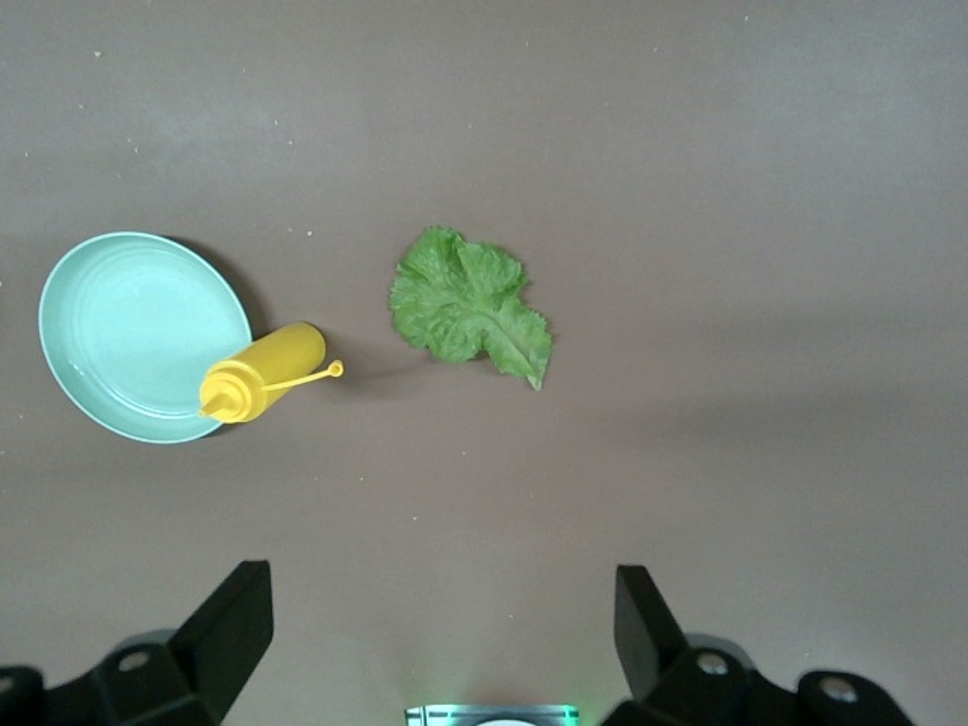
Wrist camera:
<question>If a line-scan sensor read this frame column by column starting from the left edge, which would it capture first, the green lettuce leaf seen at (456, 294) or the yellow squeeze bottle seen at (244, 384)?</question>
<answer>the yellow squeeze bottle</answer>
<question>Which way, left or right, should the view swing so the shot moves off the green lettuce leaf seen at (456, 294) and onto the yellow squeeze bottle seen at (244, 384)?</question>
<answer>left</answer>
